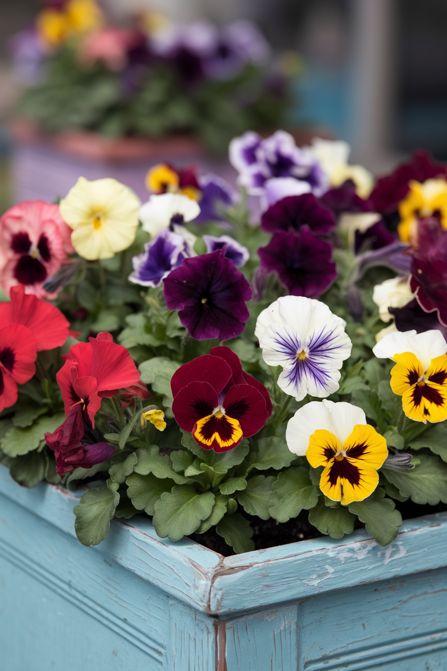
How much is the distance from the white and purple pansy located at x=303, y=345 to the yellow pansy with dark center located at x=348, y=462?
7.8 cm.
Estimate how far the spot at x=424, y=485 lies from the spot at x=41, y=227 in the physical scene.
33.9 cm.
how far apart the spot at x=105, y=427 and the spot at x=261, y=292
17.5 cm.
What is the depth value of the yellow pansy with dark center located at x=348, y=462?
73.9 cm.
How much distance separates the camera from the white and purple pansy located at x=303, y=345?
74.7 cm.
